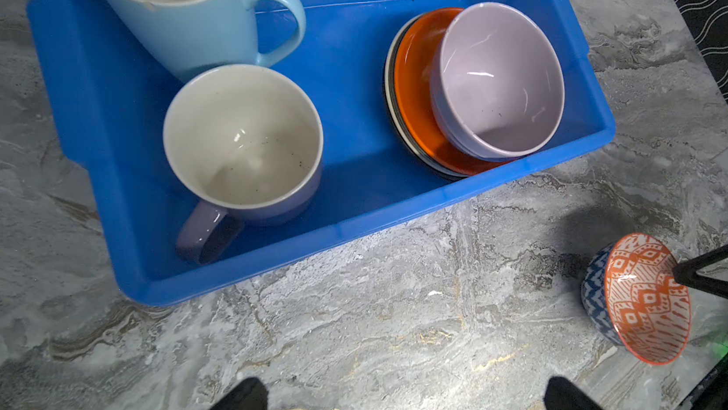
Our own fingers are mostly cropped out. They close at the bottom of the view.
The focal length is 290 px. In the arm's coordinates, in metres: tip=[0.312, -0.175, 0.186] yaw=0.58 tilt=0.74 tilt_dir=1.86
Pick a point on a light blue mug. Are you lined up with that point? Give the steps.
Light blue mug: pixel (190, 19)
Going straight down, the gripper lands at: (354, 336)
Offset right in the picture ~ -0.111 m
Offset up in the picture ~ 0.178 m
Picture right, in the arm's axes = (cos(yaw), sin(yaw)) = (cos(0.58), sin(0.58)) = (0.836, 0.548)
Picture up, in the arm's axes = (-sin(yaw), cos(yaw)) = (-0.548, 0.836)
Move = offset right * picture right + offset up * picture up = -0.111 * (0.836, 0.548) + 0.178 * (-0.548, 0.836) = (-0.190, 0.088) m
New position = tip + move = (0.312, -0.175) + (-0.190, 0.088) = (0.122, -0.087) m
Distance to move = sqrt((-0.190)**2 + 0.088**2) = 0.209 m
Lined up (within 0.02 m)? 0.209 >= 0.02, so no
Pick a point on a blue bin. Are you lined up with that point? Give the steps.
Blue bin: pixel (111, 89)
Going straight down, the gripper lands at: (354, 336)
Offset right in the picture ~ -0.152 m
Offset up in the picture ~ 0.139 m
Picture right, in the arm's axes = (cos(yaw), sin(yaw)) = (cos(0.58), sin(0.58)) = (0.836, 0.548)
Picture up, in the arm's axes = (-sin(yaw), cos(yaw)) = (-0.548, 0.836)
Move = offset right * picture right + offset up * picture up = -0.152 * (0.836, 0.548) + 0.139 * (-0.548, 0.836) = (-0.203, 0.033) m
New position = tip + move = (0.312, -0.175) + (-0.203, 0.033) = (0.109, -0.142) m
Distance to move = sqrt((-0.203)**2 + 0.033**2) = 0.206 m
Lined up (within 0.02 m)? 0.206 >= 0.02, so no
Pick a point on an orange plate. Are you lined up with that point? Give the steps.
Orange plate: pixel (424, 35)
Going straight down, the gripper lands at: (354, 336)
Offset right in the picture ~ 0.048 m
Offset up in the picture ~ 0.247 m
Picture right, in the arm's axes = (cos(yaw), sin(yaw)) = (cos(0.58), sin(0.58)) = (0.836, 0.548)
Picture up, in the arm's axes = (-sin(yaw), cos(yaw)) = (-0.548, 0.836)
Move = offset right * picture right + offset up * picture up = 0.048 * (0.836, 0.548) + 0.247 * (-0.548, 0.836) = (-0.095, 0.233) m
New position = tip + move = (0.312, -0.175) + (-0.095, 0.233) = (0.217, 0.058) m
Distance to move = sqrt((-0.095)**2 + 0.233**2) = 0.252 m
Lined up (within 0.02 m)? 0.252 >= 0.02, so no
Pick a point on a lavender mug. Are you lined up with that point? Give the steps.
Lavender mug: pixel (243, 130)
Going straight down, the gripper lands at: (354, 336)
Offset right in the picture ~ -0.096 m
Offset up in the picture ~ 0.150 m
Picture right, in the arm's axes = (cos(yaw), sin(yaw)) = (cos(0.58), sin(0.58)) = (0.836, 0.548)
Picture up, in the arm's axes = (-sin(yaw), cos(yaw)) = (-0.548, 0.836)
Move = offset right * picture right + offset up * picture up = -0.096 * (0.836, 0.548) + 0.150 * (-0.548, 0.836) = (-0.162, 0.073) m
New position = tip + move = (0.312, -0.175) + (-0.162, 0.073) = (0.150, -0.102) m
Distance to move = sqrt((-0.162)**2 + 0.073**2) = 0.178 m
Lined up (within 0.02 m)? 0.178 >= 0.02, so no
